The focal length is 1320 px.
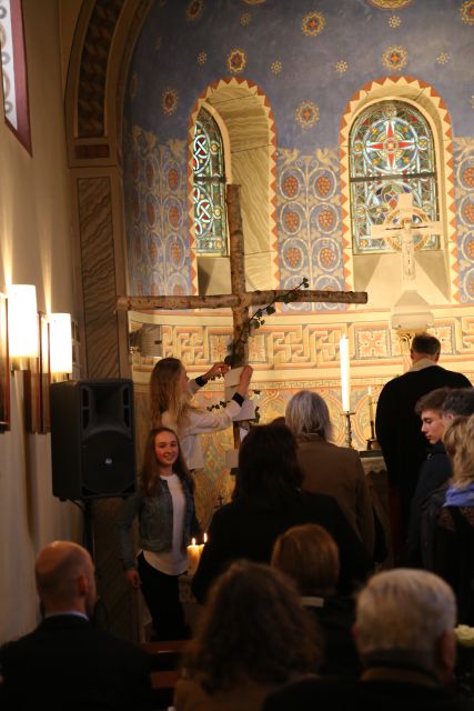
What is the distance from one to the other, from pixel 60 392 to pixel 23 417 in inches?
9.0

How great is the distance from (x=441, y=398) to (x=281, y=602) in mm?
2984

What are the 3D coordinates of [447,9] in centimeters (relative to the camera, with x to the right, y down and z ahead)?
(200, -328, 1253)

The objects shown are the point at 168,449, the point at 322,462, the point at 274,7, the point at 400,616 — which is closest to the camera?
the point at 400,616

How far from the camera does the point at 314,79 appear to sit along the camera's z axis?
41.4 ft

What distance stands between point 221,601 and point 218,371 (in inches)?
227

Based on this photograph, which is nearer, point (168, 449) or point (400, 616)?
point (400, 616)

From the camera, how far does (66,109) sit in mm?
9414

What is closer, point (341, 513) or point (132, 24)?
point (341, 513)

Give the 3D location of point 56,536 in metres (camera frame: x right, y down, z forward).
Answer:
(-1.08, 1.07, 7.85)

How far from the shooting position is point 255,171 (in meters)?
12.8

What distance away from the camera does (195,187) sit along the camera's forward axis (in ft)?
41.7

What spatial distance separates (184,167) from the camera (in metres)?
12.3

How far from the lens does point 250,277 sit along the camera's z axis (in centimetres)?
1262

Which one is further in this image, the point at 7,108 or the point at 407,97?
the point at 407,97

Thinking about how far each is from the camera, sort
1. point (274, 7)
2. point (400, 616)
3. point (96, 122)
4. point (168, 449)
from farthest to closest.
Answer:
1. point (274, 7)
2. point (96, 122)
3. point (168, 449)
4. point (400, 616)

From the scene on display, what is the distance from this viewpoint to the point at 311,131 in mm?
12688

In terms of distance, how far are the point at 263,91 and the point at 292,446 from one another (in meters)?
8.48

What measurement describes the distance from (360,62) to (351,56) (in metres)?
0.11

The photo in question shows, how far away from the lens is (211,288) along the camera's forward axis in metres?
12.5

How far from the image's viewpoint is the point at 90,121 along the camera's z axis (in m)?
9.48

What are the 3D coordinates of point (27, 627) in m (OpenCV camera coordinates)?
(-1.04, 1.35, 6.55)

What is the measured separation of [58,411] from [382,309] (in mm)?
6184
